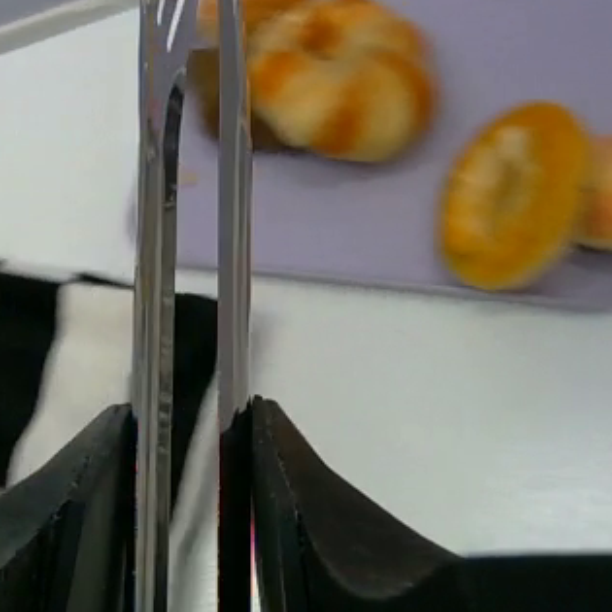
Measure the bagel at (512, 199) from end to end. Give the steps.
Physical span ≈ 9.3 cm
Opposite edges: (497, 290), (530, 103)
Span in the image = √((530 − 497)² + (290 − 103)²) = 190 px
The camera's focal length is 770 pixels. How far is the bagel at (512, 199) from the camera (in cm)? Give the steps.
Depth = focal length × physical span / span in the image = 770 × 9.3 / 190 = 37.7 cm
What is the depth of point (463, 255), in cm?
39.2
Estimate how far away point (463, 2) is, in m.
0.479
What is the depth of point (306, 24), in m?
0.445
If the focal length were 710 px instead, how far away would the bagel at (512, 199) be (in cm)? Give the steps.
Depth = focal length × physical span / span in the image = 710 × 9.3 / 190 = 34.8 cm
